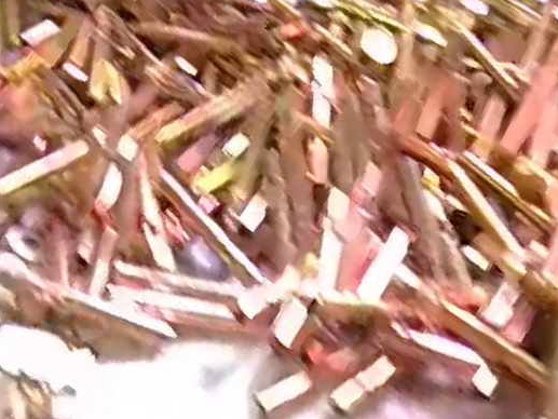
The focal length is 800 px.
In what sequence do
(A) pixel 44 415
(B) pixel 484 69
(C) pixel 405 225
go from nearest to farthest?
1. (A) pixel 44 415
2. (C) pixel 405 225
3. (B) pixel 484 69

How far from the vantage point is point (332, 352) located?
390 mm

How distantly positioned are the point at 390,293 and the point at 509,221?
86 mm

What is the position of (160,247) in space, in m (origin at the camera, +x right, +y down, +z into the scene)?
(-0.064, 0.021, 0.433)

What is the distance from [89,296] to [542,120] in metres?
0.275

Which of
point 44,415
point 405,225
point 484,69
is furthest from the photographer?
point 484,69

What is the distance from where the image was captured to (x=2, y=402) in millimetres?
367

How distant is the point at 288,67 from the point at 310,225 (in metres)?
0.094

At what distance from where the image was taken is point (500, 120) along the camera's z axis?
0.474 meters

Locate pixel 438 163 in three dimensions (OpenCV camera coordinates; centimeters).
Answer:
(9.0, -2.6, 44.5)

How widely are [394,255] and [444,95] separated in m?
0.117

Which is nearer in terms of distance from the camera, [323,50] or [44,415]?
[44,415]

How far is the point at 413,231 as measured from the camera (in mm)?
433

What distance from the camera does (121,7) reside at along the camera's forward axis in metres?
0.588

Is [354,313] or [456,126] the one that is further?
[456,126]

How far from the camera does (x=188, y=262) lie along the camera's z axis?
0.440m

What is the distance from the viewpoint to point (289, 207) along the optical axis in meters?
0.444

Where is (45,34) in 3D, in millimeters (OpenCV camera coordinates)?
(-173, -130, 596)

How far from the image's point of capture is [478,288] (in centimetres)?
40.7

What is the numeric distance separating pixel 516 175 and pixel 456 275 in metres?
0.067

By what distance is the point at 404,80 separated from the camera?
0.488m

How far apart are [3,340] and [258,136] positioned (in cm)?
17.3
